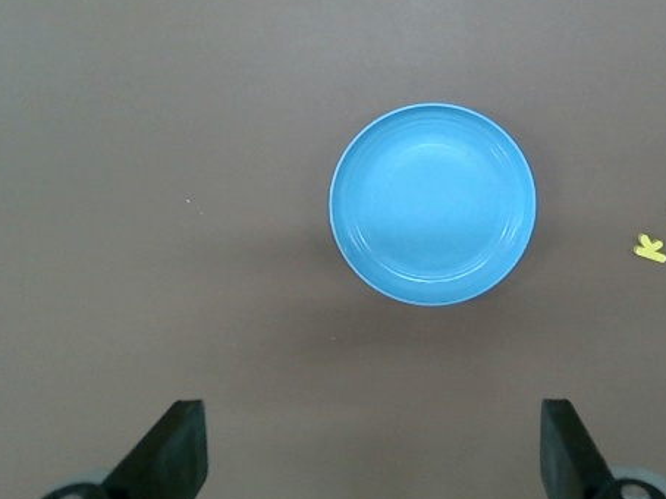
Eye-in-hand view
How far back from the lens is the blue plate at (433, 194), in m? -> 0.561 m
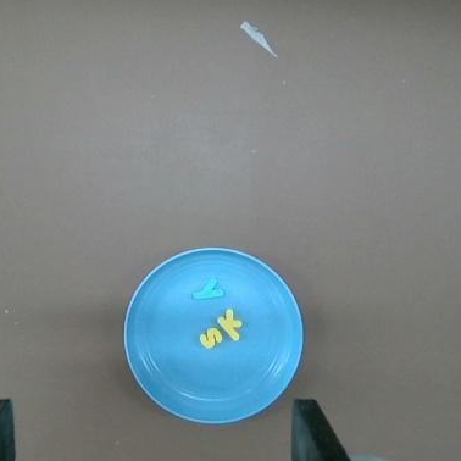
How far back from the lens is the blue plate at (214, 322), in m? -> 0.540 m
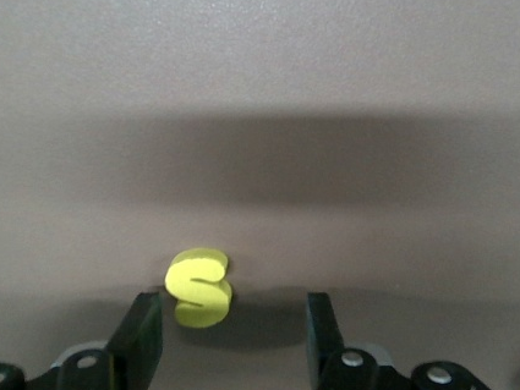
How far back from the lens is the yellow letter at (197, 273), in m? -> 0.152 m
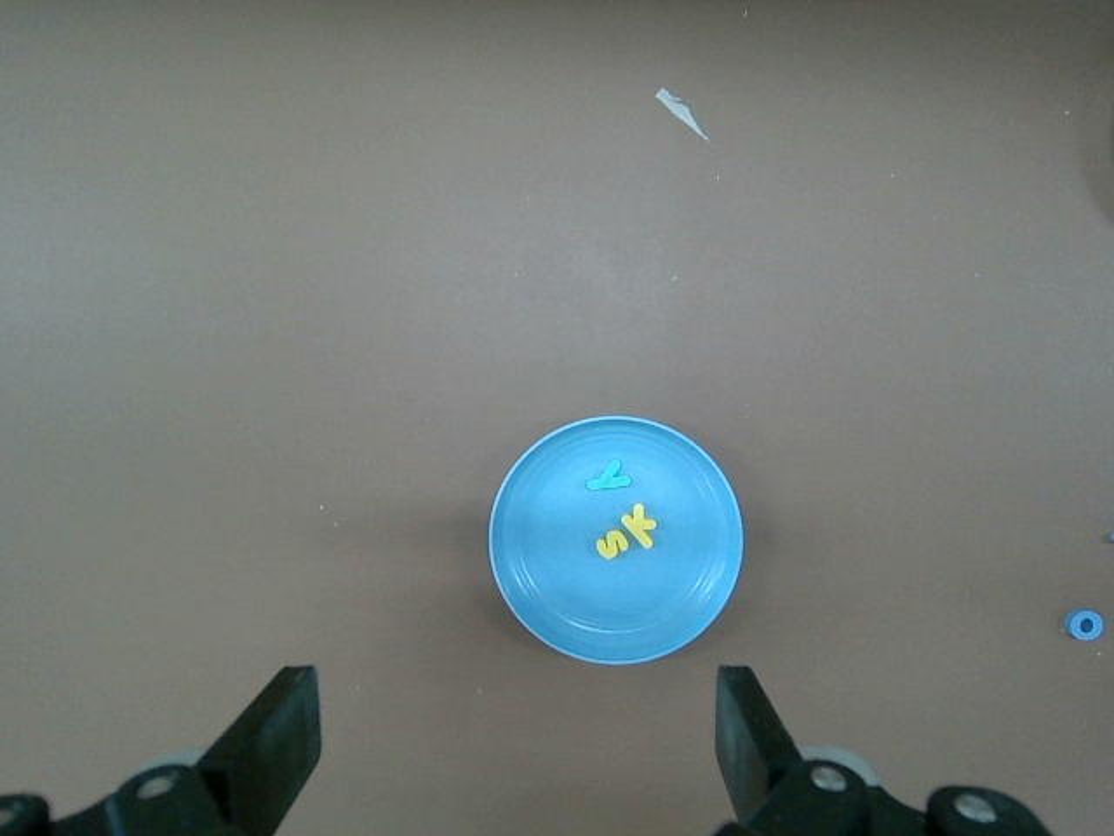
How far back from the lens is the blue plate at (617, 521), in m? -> 0.543 m
